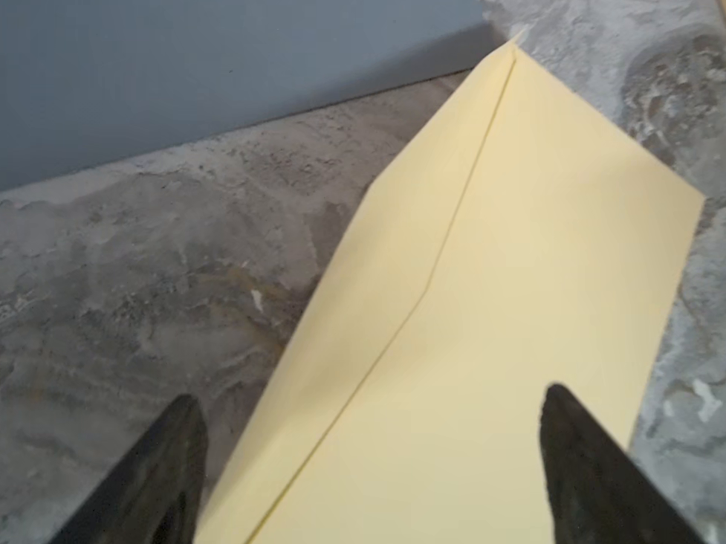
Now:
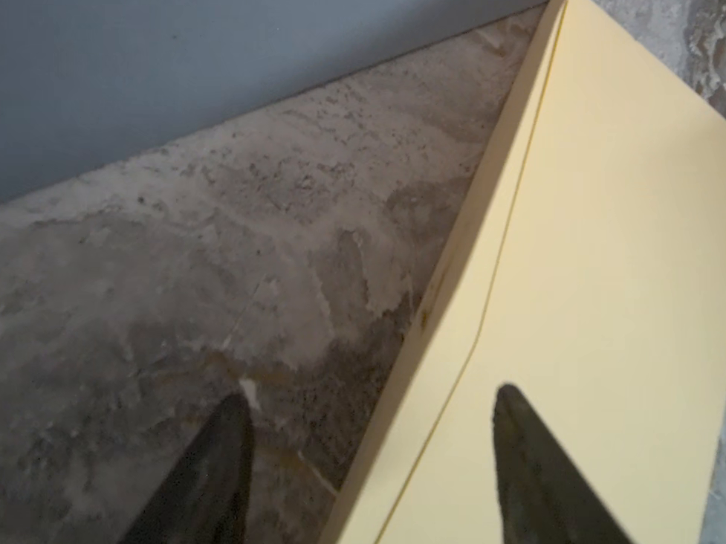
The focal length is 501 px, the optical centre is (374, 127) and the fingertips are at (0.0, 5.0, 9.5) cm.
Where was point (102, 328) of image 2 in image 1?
[169, 241]
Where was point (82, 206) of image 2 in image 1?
[166, 167]
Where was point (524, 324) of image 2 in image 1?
[462, 295]
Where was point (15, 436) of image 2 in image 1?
[113, 297]
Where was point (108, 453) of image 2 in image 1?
[165, 318]
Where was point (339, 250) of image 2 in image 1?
[326, 216]
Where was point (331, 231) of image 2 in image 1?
[321, 202]
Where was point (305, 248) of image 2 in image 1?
[302, 211]
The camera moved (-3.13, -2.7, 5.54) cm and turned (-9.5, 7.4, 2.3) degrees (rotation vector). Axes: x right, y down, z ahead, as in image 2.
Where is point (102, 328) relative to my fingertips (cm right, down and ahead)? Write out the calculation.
Match in image 1: (169, 241)
Lens distortion: small
With the camera's turn undone = (169, 241) rotated by (9.5, -7.4, -2.3) degrees = (99, 170)
Disparity in y = 170 - 328 = -158 px
Pixels from centre = 170 - 127 = 43 px
Depth = (focal length * move down - pixels from centre * move ahead) / disparity = (501 * (-2.7) - 43 * 5.54) / (-158) = (-1352.7 - 238.22) / (-158) = -1590.92 / (-158) = 10.1 cm
Right of the camera ~ -5.5 cm
Down from the camera ~ 3.8 cm
From the fingertips = (right, down, depth) - fingertips = (-5.5, 3.8, 10.1) - (0.0, 5.0, 9.5) = (-5.5, -1.2, 0.6) cm
Is that point where the fingertips would close? no
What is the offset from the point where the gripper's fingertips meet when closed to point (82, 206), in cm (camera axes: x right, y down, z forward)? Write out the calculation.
Match in image 1: (166, 167)
Lens distortion: small
With the camera's turn undone = (166, 167) rotated by (9.5, -7.4, -2.3) degrees = (86, 94)
Disparity in y = 94 - 206 = -112 px
Pixels from centre = 94 - 127 = -33 px
Depth = (focal length * move down - pixels from centre * move ahead) / disparity = (501 * (-2.7) - (-33) * 5.54) / (-112) = (-1352.7 - (-182.82)) / (-112) = -1169.88 / (-112) = 10.4 cm
Right of the camera = (x - centre x) * depth / focal length = (82 - 374) * 10.4 / 501 = -6.1 cm
Down from the camera = (y - centre y) * depth / focal length = (206 - 127) * 10.4 / 501 = 1.6 cm
From the fingertips = (right, down, depth) - fingertips = (-6.1, 1.6, 10.4) - (0.0, 5.0, 9.5) = (-6.1, -3.4, 0.9) cm
Is that point where the fingertips would close? no
